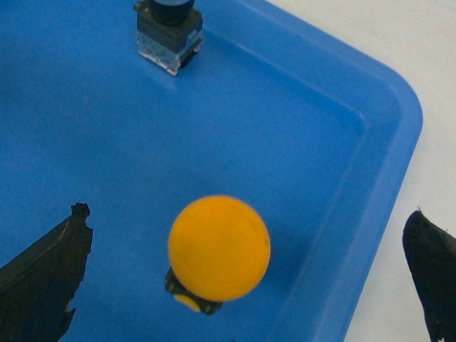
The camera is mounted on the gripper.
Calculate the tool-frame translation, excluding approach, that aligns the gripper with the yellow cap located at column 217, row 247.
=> 0.7 cm to the left, 3.2 cm down
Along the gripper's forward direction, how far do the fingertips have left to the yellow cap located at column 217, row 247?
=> 2.3 cm
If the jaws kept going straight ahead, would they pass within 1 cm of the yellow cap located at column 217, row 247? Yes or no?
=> No
